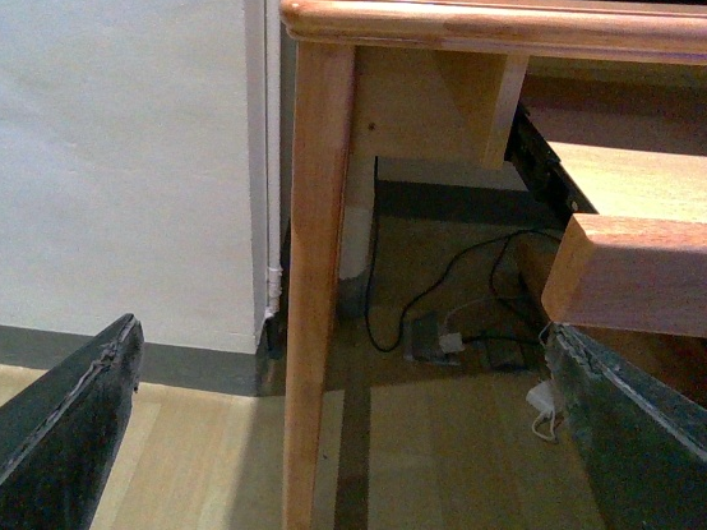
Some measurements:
[request] From the tips of the fingers, how far is it to the desk leg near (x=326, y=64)?
A. 43 inches
B. 21 inches
C. 10 inches
[reply] C
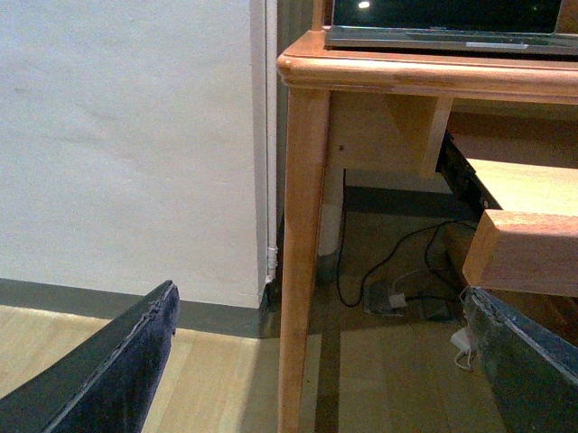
[request] From the tips of the fingers, how far is it to the desk leg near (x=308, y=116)?
A. 22 inches
B. 10 inches
C. 2 inches
D. 5 inches
[reply] B
